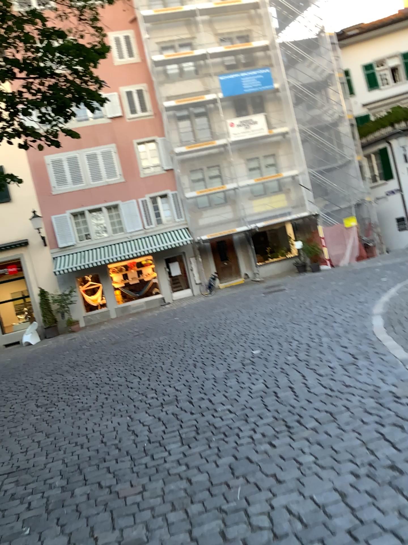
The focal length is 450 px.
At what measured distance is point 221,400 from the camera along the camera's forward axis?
4.59 meters

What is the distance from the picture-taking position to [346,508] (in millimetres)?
2334

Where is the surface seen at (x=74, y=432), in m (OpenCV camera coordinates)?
(-1.28, 1.65, 4.52)

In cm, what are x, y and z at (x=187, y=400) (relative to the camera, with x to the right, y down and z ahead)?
(-17, 143, 486)

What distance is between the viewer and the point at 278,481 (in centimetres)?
276

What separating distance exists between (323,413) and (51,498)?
7.02 ft

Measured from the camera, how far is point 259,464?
3.03 meters

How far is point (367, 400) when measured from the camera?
3.76 m

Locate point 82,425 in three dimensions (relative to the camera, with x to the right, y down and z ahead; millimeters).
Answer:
(-1241, 1643, 4672)

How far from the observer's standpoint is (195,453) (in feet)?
11.3

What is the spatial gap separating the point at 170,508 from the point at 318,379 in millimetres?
2345

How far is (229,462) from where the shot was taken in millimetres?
3162

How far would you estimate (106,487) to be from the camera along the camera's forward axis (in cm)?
316

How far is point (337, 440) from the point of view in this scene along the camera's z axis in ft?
10.2
